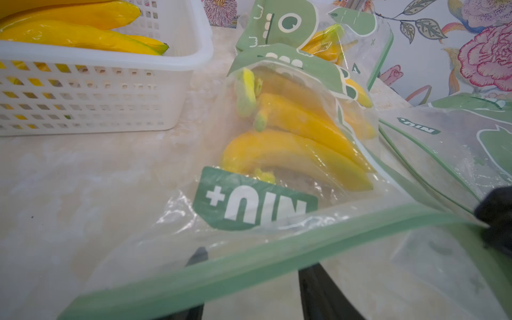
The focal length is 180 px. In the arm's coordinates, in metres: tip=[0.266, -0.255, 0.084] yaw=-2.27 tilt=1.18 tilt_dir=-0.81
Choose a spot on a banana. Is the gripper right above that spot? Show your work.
Banana: at (54, 32)
Going straight down, the gripper lands at: (229, 279)
Gap right in the picture: about -0.204 m
Gap up in the picture: about 0.182 m
Picture right, in the arm's axes = (cos(yaw), sin(yaw)) = (cos(-2.27), sin(-2.27)) = (-0.644, -0.765)
Picture up, in the arm's axes = (-sin(yaw), cos(yaw)) = (0.765, -0.644)
Move = gap right * picture right + gap up * picture up = -0.204 * (-0.644, -0.765) + 0.182 * (0.765, -0.644) = (0.271, 0.039) m
New position = tip + move = (0.266, -0.255) + (0.271, 0.039) = (0.537, -0.216) m
Length of the move = sqrt(0.271^2 + 0.039^2) = 0.274 m
Lined up (within 0.02 m)? 0.274 >= 0.02, so no
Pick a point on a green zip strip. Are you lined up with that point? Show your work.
Green zip strip: at (169, 292)
Going straight down, the gripper lands at: (229, 279)
Gap right in the picture: about -0.036 m
Gap up in the picture: about -0.017 m
Picture right, in the arm's axes = (cos(yaw), sin(yaw)) = (cos(-2.27), sin(-2.27)) = (-0.644, -0.765)
Picture up, in the arm's axes = (-sin(yaw), cos(yaw)) = (0.765, -0.644)
Move = gap right * picture right + gap up * picture up = -0.036 * (-0.644, -0.765) + (-0.017) * (0.765, -0.644) = (0.010, 0.038) m
New position = tip + move = (0.266, -0.255) + (0.010, 0.038) = (0.276, -0.217) m
Length of the move = sqrt(0.010^2 + 0.038^2) = 0.039 m
Lined up (within 0.02 m)? 0.039 >= 0.02, so no
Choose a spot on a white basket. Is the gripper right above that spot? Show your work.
White basket: at (116, 91)
Going straight down, the gripper lands at: (229, 279)
Gap right in the picture: about -0.116 m
Gap up in the picture: about 0.112 m
Picture right, in the arm's axes = (cos(yaw), sin(yaw)) = (cos(-2.27), sin(-2.27)) = (-0.644, -0.765)
Picture up, in the arm's axes = (-sin(yaw), cos(yaw)) = (0.765, -0.644)
Move = gap right * picture right + gap up * picture up = -0.116 * (-0.644, -0.765) + 0.112 * (0.765, -0.644) = (0.160, 0.017) m
New position = tip + move = (0.266, -0.255) + (0.160, 0.017) = (0.426, -0.238) m
Length of the move = sqrt(0.160^2 + 0.017^2) = 0.161 m
Lined up (within 0.02 m)? 0.161 >= 0.02, so no
